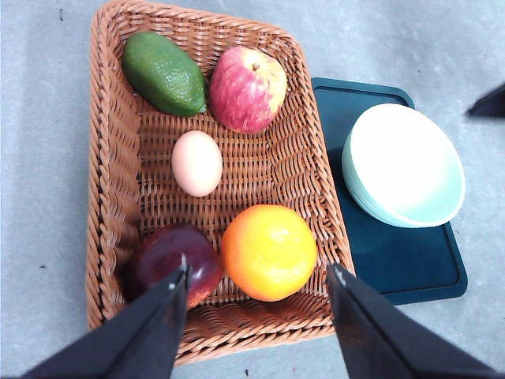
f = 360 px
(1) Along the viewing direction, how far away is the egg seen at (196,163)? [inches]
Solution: Depth: 11.8 in.
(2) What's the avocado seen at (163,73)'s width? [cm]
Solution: Roughly 5.5 cm.
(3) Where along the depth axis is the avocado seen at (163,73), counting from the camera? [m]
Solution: The depth is 0.306 m.
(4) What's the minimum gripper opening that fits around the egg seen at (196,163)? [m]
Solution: 0.043 m, roughly.
